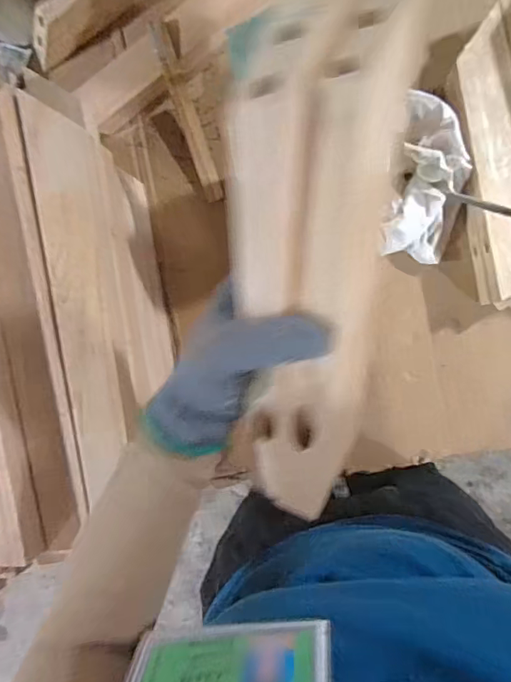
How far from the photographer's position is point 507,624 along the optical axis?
23.2cm

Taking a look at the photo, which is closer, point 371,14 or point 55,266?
point 371,14

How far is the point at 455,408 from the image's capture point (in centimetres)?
55.5

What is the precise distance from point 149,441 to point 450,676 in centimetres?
20.8

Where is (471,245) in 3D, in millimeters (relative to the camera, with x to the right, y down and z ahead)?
(250, -110, 548)

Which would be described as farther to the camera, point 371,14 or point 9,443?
point 9,443

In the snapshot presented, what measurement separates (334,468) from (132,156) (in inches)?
19.65

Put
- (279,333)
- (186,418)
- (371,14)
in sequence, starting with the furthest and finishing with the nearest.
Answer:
(186,418) → (279,333) → (371,14)

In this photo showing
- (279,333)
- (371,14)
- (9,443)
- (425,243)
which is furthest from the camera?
(425,243)

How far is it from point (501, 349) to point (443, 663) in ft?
1.315

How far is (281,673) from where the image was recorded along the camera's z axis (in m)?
0.217

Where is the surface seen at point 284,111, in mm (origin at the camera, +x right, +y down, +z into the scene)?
(13, -102, 218)

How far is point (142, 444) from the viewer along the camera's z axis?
318 mm

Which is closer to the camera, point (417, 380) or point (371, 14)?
point (371, 14)

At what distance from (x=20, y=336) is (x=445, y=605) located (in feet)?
1.438

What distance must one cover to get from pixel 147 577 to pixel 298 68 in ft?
1.034

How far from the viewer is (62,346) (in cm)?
46.3

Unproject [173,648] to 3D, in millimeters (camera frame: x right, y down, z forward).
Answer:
(-41, 156, 242)

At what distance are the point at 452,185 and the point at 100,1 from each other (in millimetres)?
478

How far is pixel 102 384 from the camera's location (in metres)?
0.459

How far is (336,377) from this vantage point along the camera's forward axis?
27.0cm

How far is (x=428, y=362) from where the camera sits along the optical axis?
0.563 metres

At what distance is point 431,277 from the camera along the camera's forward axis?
1.840ft
